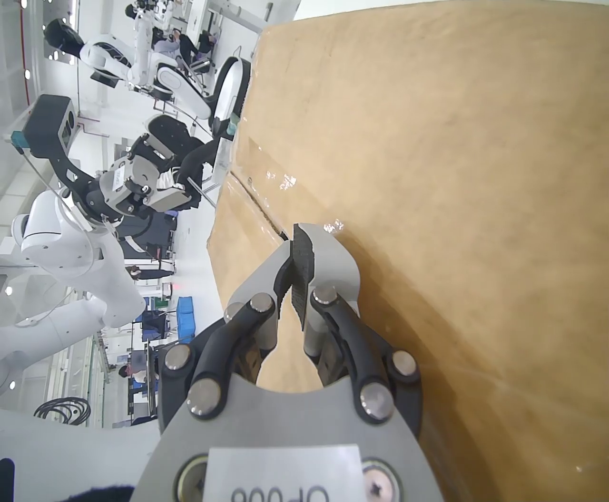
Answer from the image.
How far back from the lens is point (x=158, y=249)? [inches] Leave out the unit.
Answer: 182.7
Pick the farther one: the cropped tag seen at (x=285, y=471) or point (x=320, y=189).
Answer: point (x=320, y=189)
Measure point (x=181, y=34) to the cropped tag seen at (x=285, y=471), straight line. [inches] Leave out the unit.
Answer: 166.7
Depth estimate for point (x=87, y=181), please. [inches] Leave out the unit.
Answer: 11.3
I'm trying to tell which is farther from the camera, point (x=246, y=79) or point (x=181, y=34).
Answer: point (x=181, y=34)
